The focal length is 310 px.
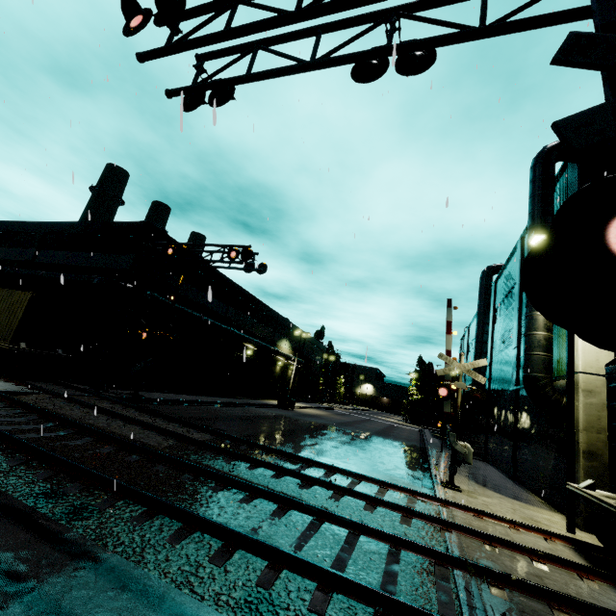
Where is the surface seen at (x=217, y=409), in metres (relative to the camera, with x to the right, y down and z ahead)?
(-6.38, 7.12, 21.59)

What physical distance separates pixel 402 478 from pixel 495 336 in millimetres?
18277

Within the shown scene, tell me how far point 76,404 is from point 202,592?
11.6m

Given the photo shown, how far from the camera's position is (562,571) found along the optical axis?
6285mm

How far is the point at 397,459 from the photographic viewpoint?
1714cm

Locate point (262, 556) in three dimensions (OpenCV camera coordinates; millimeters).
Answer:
(-664, 3613, 4473)

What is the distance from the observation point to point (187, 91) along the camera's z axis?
6617mm

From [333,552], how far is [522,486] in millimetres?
15372

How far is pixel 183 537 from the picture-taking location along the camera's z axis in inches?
184

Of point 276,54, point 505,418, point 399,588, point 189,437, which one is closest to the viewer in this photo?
point 399,588

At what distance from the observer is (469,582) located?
16.3ft

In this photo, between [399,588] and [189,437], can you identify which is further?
[189,437]

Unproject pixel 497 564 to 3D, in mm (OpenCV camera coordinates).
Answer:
(3646, 4945, 5938)

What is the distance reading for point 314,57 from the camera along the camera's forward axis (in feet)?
18.4

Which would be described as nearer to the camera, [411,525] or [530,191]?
[411,525]

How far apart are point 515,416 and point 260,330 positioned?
2644cm

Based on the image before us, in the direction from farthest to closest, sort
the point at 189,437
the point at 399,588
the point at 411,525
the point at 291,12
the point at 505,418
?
the point at 505,418 → the point at 189,437 → the point at 411,525 → the point at 291,12 → the point at 399,588

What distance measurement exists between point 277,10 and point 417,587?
9441 millimetres

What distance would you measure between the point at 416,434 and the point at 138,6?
42954mm

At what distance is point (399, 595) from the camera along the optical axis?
4.42 metres

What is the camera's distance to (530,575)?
228 inches

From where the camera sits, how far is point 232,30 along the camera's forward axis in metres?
5.27
